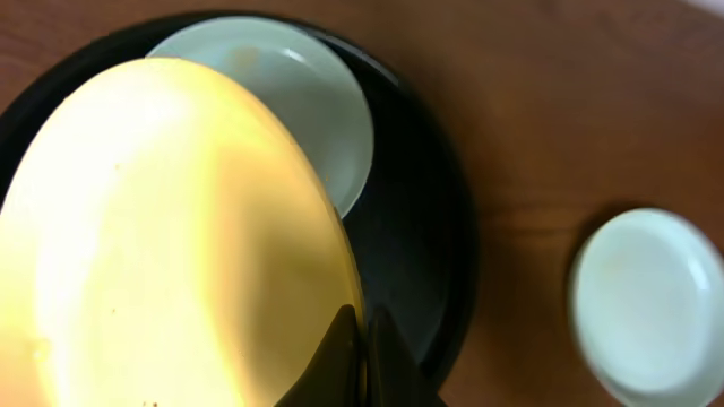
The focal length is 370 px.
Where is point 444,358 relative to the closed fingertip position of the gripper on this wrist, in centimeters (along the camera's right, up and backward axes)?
(6.9, -9.2, -20.1)

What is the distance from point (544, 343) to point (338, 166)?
0.24 metres

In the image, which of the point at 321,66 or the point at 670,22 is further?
the point at 670,22

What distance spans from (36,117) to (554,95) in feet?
1.46

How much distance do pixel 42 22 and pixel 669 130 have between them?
1.975ft

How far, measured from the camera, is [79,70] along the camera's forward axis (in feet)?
0.84

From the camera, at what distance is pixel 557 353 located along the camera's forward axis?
327 millimetres

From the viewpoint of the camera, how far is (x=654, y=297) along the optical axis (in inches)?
13.82

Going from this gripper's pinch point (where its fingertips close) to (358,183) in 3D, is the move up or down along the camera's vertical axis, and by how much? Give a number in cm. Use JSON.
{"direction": "up", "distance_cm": 5.0}

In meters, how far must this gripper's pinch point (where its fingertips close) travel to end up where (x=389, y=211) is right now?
0.22

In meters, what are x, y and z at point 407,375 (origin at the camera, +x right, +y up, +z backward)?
(0.008, -0.029, -0.062)

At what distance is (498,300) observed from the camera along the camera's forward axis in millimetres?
322

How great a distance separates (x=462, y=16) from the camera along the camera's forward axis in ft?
1.20

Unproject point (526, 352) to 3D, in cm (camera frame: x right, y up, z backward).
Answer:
(14.7, -13.2, -32.0)

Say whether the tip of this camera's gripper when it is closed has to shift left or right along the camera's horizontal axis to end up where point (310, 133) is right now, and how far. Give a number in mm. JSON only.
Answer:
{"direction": "left", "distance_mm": 40}

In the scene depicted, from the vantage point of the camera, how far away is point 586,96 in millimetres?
386

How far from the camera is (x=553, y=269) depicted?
340 millimetres

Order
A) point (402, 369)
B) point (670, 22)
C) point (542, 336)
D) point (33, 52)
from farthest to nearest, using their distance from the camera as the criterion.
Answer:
1. point (670, 22)
2. point (542, 336)
3. point (33, 52)
4. point (402, 369)

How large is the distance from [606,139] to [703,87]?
168 mm

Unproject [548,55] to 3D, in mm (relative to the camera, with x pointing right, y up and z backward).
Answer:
(199, 154, -383)

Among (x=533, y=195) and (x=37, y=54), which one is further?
(x=533, y=195)

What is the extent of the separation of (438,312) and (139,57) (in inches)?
12.16

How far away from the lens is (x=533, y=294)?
331mm

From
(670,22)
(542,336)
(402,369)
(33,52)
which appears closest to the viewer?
(402,369)

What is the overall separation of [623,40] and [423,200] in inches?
12.57

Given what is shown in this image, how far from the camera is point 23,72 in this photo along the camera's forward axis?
266mm
